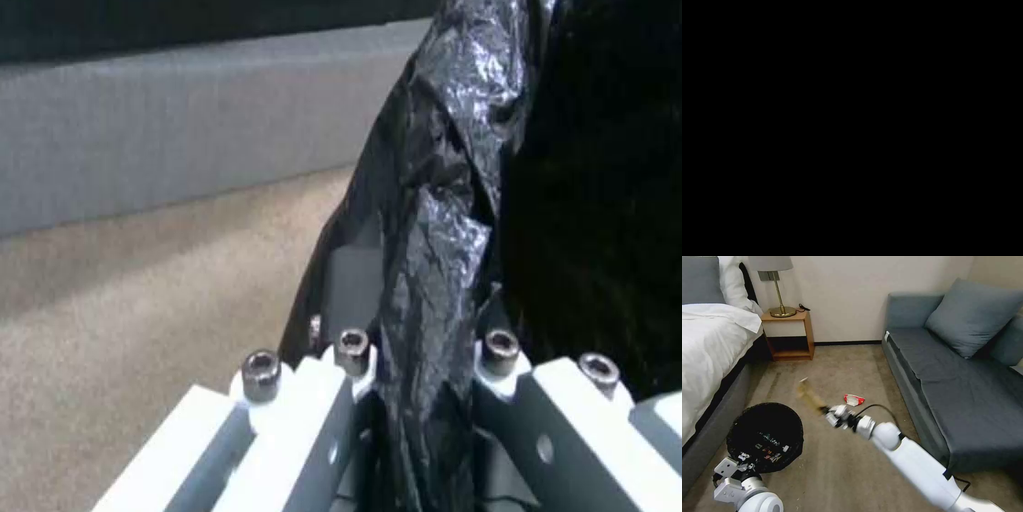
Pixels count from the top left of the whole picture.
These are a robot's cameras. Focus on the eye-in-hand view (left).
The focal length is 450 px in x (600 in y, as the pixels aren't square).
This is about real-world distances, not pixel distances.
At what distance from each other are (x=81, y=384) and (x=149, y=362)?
61 mm

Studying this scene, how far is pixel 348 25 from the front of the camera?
56.9cm

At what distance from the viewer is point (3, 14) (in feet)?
1.05

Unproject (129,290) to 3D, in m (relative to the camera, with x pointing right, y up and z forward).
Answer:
(-0.231, -0.028, 0.497)

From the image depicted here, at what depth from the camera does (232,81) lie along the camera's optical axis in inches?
18.44

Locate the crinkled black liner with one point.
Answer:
[437, 275]

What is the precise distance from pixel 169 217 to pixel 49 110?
0.633 ft

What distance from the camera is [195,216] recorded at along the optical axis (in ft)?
1.88

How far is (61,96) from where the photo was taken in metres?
0.38

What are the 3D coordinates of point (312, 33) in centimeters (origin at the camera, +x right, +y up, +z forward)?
(-3.4, 20.0, 53.0)

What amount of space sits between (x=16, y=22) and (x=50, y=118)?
68 mm

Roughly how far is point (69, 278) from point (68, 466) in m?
0.15

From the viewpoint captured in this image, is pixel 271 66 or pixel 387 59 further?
pixel 387 59

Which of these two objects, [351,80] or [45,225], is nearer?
[45,225]

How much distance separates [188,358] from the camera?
48.0cm

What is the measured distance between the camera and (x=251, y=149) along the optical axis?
55.8 centimetres

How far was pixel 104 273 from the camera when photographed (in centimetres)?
49.7

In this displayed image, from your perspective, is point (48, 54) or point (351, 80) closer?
point (48, 54)
